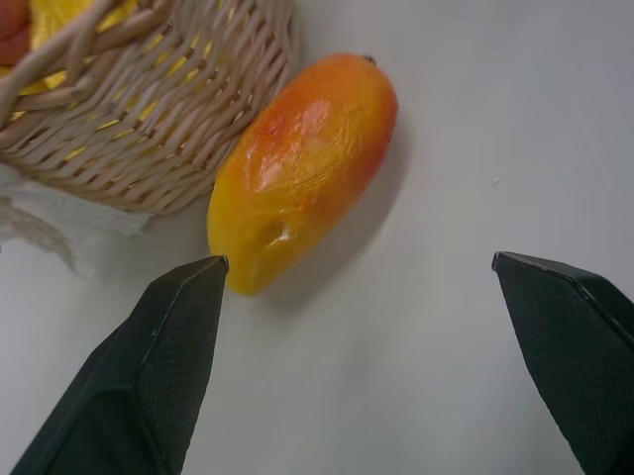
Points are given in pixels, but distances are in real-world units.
Please compute the straight-line distance between point (227,172) and point (284,380). No need to be exact.
Answer:
Approx. 0.10 m.
Please compute the straight-line distance between point (563,314) and point (36,66). No need to be exact.
Answer:
Approx. 0.16 m.
Please compute the straight-line distance between point (249,316) and point (158,337). No need to be exact.
Answer:
Approx. 0.14 m.
